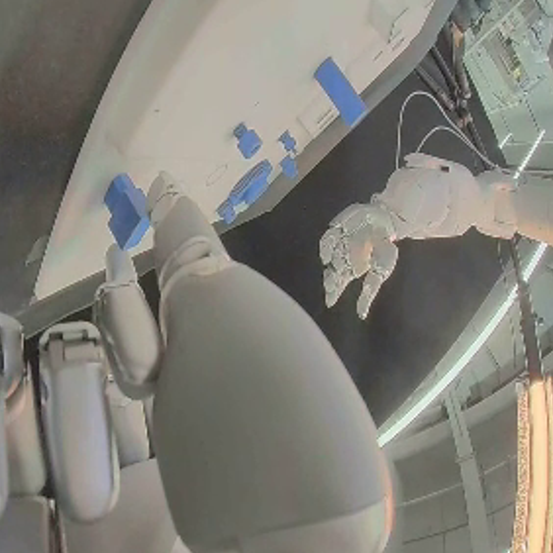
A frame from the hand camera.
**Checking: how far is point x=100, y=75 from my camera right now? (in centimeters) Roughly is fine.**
around 7 cm

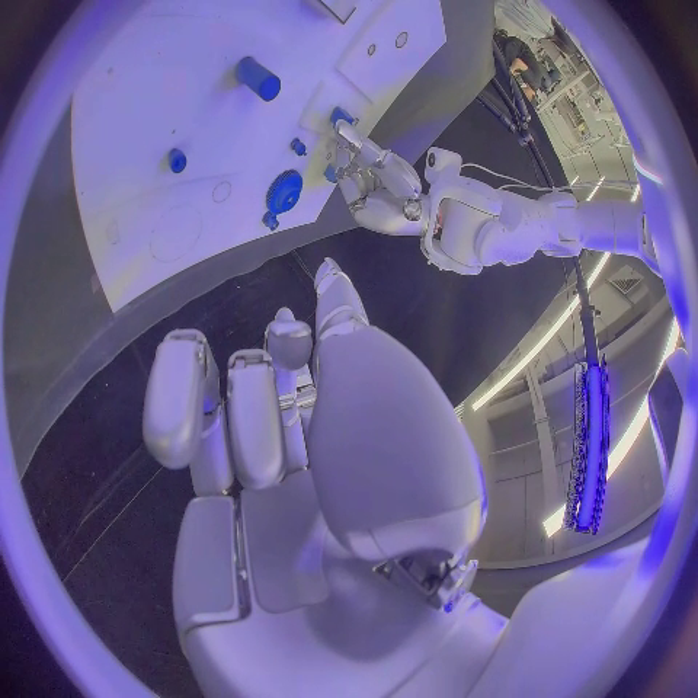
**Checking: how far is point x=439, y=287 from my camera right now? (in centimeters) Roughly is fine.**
around 96 cm

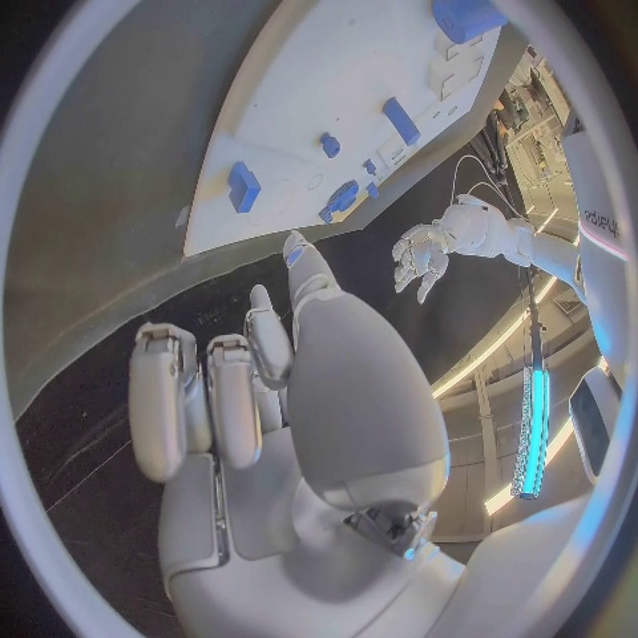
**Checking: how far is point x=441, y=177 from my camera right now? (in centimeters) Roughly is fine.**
around 56 cm

